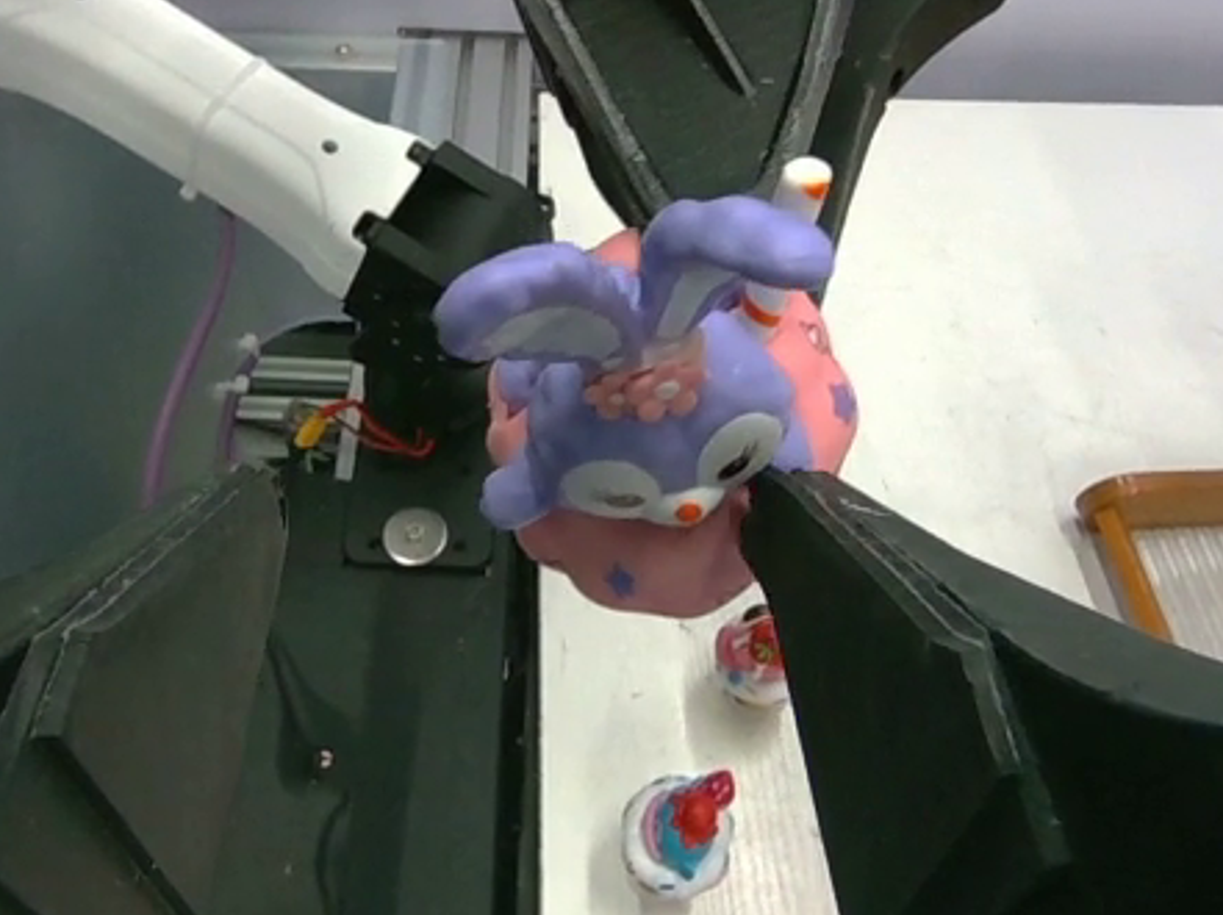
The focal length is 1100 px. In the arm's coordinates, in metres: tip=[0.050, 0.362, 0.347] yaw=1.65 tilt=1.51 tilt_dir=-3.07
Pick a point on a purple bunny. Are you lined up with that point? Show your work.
Purple bunny: at (655, 392)
Spot straight below the gripper: (489, 888)
Offset right in the image ≈ 0.016 m
Offset up in the image ≈ -0.008 m, after correcting for the viewing angle (in raw pixels, the point is above the landing spot)
Image right, in the arm's axes = (cos(yaw), sin(yaw)) = (cos(1.65), sin(1.65)) = (-0.079, 0.997)
Image up, in the arm's axes = (-sin(yaw), cos(yaw)) = (-0.997, -0.079)
Move = offset right × image right + offset up × image up = 0.016 × (-0.079, 0.997) + (-0.008) × (-0.997, -0.079) = (0.007, 0.017) m
New position = tip + move = (0.050, 0.362) + (0.007, 0.017) = (0.057, 0.379) m
Length of the move = √(0.007² + 0.017²) = 0.018 m
Lined up (within 0.02 m)? 0.018 < 0.02, so yes
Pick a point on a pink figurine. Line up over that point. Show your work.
Pink figurine: at (747, 655)
Spot straight below the gripper: (489, 888)
Offset right in the image ≈ 0.099 m
Offset up in the image ≈ 0.072 m
Image right, in the arm's axes = (cos(yaw), sin(yaw)) = (cos(1.65), sin(1.65)) = (-0.079, 0.997)
Image up, in the arm's axes = (-sin(yaw), cos(yaw)) = (-0.997, -0.079)
Move = offset right × image right + offset up × image up = 0.099 × (-0.079, 0.997) + 0.072 × (-0.997, -0.079) = (-0.080, 0.093) m
New position = tip + move = (0.050, 0.362) + (-0.080, 0.093) = (-0.030, 0.455) m
Length of the move = √((-0.080)² + 0.093²) = 0.123 m
Lined up already (within 0.02 m)? 0.123 ≥ 0.02, so no
